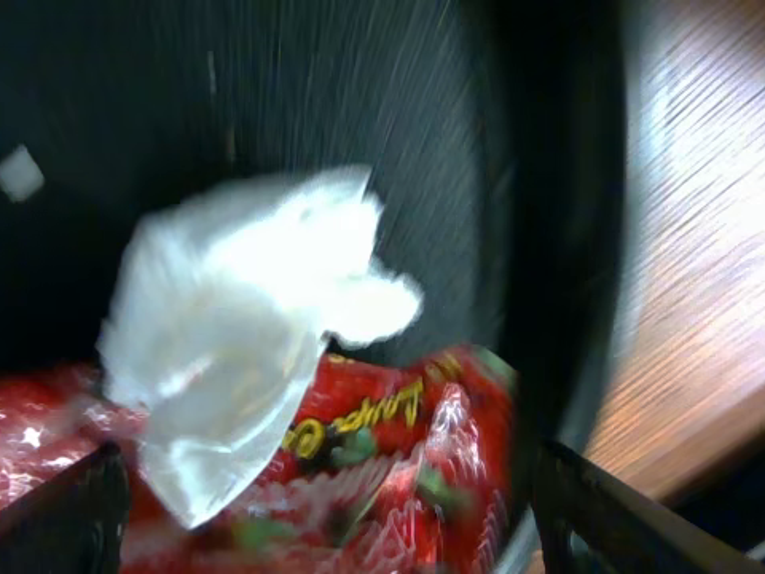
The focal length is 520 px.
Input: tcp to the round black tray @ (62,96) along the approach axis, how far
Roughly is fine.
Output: Approx. 3 cm.
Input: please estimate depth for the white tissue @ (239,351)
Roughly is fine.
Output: Approx. 9 cm.
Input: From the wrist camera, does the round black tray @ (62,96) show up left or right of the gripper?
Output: Left.
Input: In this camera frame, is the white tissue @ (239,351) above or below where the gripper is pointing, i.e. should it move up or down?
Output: Up.
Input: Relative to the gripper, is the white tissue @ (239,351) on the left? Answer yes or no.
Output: Yes.
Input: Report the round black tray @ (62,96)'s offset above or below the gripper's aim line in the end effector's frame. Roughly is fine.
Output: 6 cm up.
